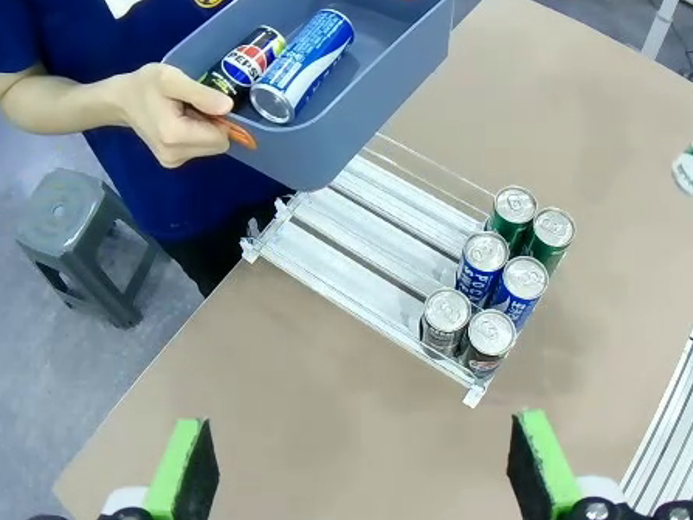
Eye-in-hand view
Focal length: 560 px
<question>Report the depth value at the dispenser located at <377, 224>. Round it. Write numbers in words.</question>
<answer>Seventy-nine centimetres</answer>
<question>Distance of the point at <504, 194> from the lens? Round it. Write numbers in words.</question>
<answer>Sixty-four centimetres</answer>
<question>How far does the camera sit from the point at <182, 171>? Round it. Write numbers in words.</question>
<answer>Seventy-four centimetres</answer>
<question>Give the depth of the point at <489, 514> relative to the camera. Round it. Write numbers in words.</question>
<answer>Sixty-one centimetres</answer>
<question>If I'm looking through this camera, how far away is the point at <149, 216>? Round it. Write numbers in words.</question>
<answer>Seventy-nine centimetres</answer>
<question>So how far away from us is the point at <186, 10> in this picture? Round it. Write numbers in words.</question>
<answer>Fifty-six centimetres</answer>
